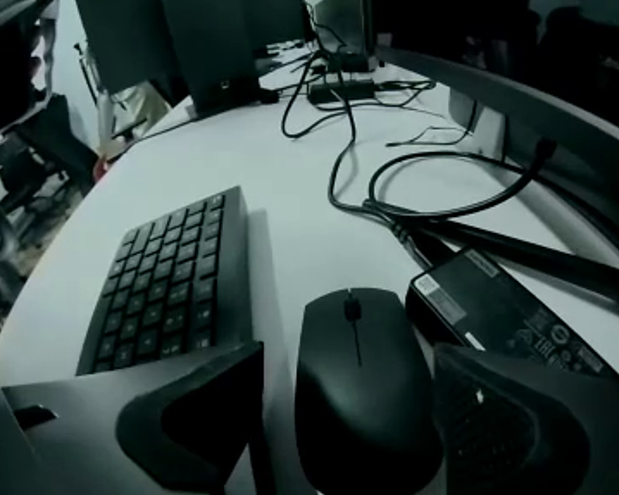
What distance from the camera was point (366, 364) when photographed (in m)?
0.104

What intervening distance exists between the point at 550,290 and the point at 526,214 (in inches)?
3.21

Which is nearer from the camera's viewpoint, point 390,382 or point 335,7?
point 390,382

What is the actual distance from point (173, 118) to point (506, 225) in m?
0.751

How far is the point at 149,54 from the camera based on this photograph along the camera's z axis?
0.466 m

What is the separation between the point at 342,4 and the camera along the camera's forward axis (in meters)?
0.583

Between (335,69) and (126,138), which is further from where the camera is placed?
(126,138)

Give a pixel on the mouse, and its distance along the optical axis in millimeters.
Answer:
(362, 394), 94 millimeters

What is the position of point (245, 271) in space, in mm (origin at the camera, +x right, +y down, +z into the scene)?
(-44, 17, 181)

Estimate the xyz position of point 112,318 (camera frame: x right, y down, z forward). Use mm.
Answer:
(-138, 52, 163)

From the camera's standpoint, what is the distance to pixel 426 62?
152mm

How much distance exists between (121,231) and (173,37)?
0.457m

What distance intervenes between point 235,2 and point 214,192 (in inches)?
19.60

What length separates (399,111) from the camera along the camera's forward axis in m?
0.380

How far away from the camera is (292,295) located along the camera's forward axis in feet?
0.577

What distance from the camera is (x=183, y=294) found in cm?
15.9

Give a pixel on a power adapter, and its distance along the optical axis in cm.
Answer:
(512, 330), 9.8 cm

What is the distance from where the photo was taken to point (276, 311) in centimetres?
17.0

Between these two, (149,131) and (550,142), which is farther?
(149,131)
